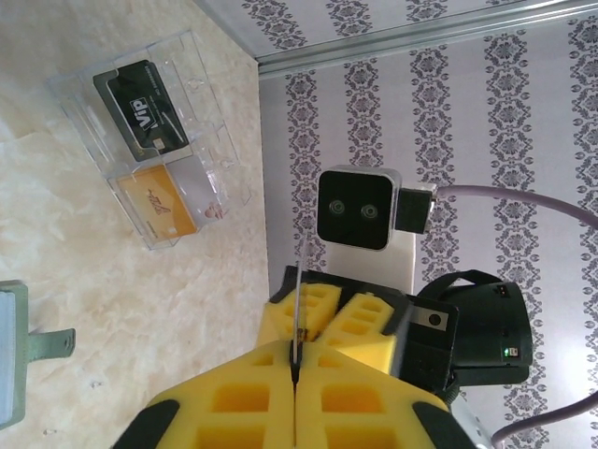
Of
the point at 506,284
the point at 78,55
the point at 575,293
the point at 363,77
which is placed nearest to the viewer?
the point at 506,284

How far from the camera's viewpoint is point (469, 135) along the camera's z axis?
0.697 metres

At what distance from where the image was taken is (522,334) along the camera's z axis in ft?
0.746

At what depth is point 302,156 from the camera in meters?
0.806

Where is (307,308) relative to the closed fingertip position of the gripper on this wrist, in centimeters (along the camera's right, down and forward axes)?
(0.6, 0.1, 6.6)

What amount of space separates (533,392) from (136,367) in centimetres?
68.2

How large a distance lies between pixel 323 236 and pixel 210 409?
15.3 cm

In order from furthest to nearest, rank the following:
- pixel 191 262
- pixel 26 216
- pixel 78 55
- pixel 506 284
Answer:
pixel 191 262, pixel 78 55, pixel 26 216, pixel 506 284

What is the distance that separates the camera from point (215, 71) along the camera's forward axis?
59.7 cm

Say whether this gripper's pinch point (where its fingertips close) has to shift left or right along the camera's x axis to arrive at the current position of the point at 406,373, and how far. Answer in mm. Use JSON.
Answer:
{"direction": "right", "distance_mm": 58}

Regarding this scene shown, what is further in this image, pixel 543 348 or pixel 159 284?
pixel 543 348

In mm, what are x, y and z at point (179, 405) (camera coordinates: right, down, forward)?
(-19, 30, 62)

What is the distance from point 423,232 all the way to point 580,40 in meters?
0.705

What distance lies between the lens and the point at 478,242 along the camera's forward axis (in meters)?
0.694

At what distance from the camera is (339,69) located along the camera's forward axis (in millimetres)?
780

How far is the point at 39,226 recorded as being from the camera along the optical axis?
0.999 ft

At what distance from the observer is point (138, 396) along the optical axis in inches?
15.70

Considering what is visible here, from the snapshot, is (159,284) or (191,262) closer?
(159,284)

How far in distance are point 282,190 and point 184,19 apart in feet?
1.284

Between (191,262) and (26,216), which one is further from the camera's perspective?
(191,262)

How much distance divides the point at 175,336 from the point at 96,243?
167mm

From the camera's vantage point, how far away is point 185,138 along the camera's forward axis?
0.377 metres

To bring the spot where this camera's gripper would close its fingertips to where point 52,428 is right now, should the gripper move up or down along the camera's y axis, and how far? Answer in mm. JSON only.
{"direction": "down", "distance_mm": 135}

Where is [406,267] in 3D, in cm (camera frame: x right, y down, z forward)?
(6.2, 2.1, 19.8)

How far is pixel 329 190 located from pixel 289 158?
2.056 ft

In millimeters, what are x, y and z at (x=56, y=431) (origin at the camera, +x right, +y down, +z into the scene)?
(-200, 173, 308)

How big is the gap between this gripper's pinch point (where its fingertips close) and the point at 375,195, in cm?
12.0
